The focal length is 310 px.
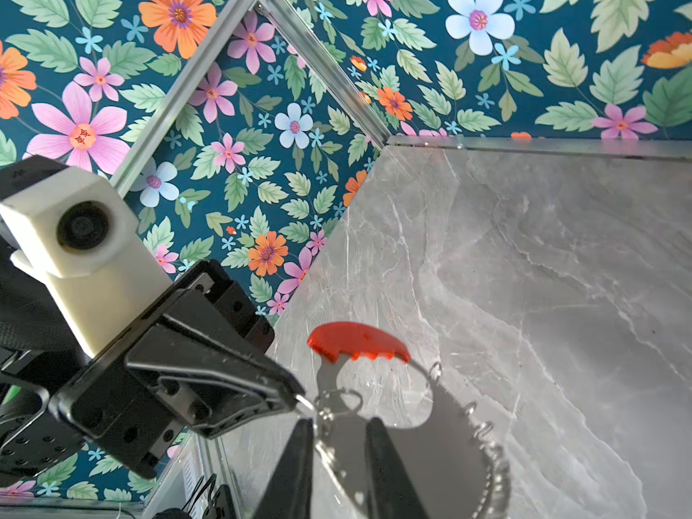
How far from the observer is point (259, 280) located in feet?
2.46

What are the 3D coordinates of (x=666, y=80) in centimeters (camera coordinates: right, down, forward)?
(32.2, -17.0, 32.1)

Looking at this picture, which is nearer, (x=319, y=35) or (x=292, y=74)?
(x=319, y=35)

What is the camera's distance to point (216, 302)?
194 millimetres

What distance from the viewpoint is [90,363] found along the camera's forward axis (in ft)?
0.49

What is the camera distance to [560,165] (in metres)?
0.43

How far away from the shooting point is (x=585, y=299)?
1.120 ft

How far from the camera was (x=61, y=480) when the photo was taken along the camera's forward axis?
0.64 meters

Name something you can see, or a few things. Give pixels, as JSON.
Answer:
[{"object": "disc", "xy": [453, 448]}]

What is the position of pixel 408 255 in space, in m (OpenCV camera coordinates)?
(0.106, -0.007, 0.535)

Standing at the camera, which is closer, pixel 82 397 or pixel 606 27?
pixel 82 397

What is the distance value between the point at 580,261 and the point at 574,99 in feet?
0.64

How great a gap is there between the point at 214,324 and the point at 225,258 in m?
0.58

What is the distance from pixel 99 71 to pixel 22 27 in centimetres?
9.3

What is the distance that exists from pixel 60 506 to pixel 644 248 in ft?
3.56

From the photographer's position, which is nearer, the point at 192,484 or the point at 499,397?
the point at 499,397

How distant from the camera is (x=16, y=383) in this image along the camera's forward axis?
17.9 centimetres

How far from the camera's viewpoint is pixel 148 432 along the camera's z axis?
0.521ft
